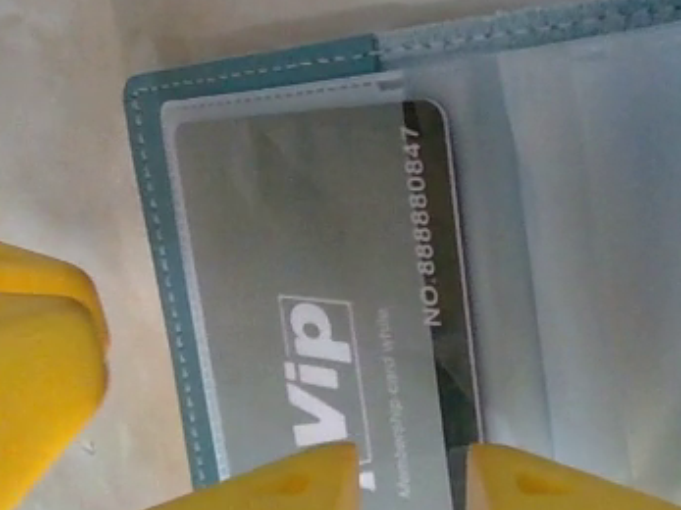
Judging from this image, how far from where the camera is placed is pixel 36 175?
178mm

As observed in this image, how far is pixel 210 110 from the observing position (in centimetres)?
13.0

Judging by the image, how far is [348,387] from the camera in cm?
12.0

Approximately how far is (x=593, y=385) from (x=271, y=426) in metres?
0.060

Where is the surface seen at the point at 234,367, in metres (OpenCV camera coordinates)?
(-0.018, 0.019, 0.138)

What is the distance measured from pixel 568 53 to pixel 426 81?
20mm

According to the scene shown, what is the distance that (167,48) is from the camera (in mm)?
139

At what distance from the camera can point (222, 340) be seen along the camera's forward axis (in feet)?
0.454

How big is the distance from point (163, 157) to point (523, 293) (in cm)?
7.3

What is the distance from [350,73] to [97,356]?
5.3cm

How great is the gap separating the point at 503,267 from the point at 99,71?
95 mm

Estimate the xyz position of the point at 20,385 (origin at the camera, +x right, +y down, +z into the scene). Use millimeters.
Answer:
(-39, 16, 101)

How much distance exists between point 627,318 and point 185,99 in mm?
83

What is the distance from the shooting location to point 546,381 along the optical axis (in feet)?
0.322

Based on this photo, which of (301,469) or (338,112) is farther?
(338,112)

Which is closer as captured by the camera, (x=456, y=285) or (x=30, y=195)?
(x=456, y=285)

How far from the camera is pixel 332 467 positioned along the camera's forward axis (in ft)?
0.277

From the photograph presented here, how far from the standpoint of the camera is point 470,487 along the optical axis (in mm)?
89

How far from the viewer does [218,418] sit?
145 millimetres

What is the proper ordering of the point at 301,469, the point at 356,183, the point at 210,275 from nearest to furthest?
the point at 301,469
the point at 356,183
the point at 210,275

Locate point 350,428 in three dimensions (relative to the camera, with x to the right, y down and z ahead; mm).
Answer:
(2, 26, 122)

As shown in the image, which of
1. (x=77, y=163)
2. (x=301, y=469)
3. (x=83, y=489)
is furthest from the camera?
(x=83, y=489)

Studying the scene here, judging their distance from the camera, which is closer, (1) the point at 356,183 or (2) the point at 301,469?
(2) the point at 301,469
